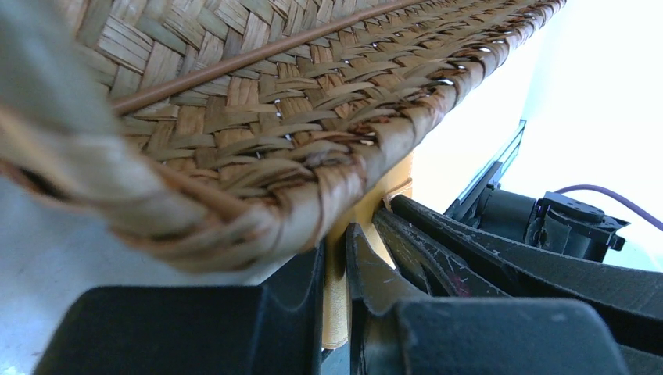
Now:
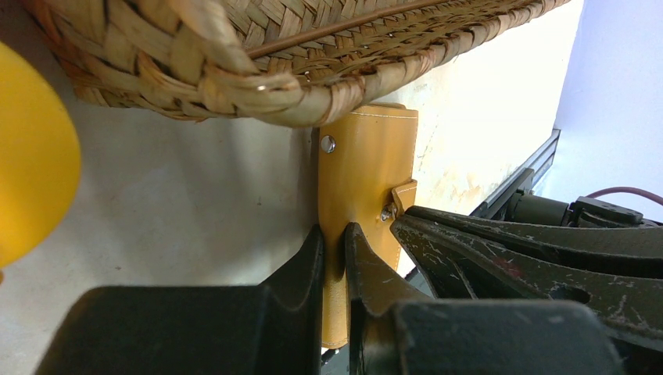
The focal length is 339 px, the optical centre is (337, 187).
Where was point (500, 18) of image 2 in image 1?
[508, 40]
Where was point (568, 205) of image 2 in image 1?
[535, 201]
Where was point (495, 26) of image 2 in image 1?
[504, 52]
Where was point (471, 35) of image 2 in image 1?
[481, 67]
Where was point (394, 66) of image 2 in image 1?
[399, 129]
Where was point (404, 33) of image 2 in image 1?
[391, 46]
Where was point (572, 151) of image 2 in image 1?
[536, 141]
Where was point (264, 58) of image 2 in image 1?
[224, 77]
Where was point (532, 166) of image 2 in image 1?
[500, 158]
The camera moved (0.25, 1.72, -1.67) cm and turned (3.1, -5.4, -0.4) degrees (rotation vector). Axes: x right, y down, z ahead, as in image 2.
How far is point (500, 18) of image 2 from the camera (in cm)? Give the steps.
Match in image 1: (508, 40)
Lens distortion: small
With the camera's turn undone = (508, 40) rotated by (-3.1, 5.4, 0.4) degrees = (547, 55)
Shift in x = 547 - 500 = 47 px
Pixels from centre = 547 - 337 = 210 px
Depth = (focal length × move right - pixels from centre × move ahead) / shift = (339 × 0.25 - 210 × (-1.67)) / 47 = (84.75 - (-350.7)) / 47 = 435.45 / 47 = 9.3 cm
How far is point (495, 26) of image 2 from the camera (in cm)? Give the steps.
Match in image 1: (504, 52)
Lens distortion: small
With the camera's turn undone = (504, 52) rotated by (-3.1, 5.4, 0.4) degrees = (543, 68)
Shift in x = 543 - 495 = 48 px
Pixels from centre = 543 - 337 = 206 px
Depth = (focal length × move right - pixels from centre × move ahead) / shift = (339 × 0.25 - 206 × (-1.67)) / 48 = (84.75 - (-344.02)) / 48 = 428.77 / 48 = 8.9 cm
